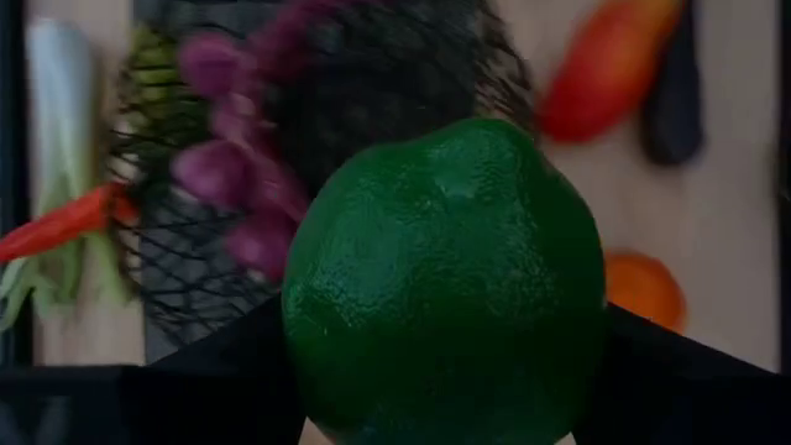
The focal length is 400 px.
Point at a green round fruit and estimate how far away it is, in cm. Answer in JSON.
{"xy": [443, 289], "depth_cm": 6.1}
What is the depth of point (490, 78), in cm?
28.4
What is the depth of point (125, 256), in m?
0.421
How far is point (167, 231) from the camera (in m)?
0.402
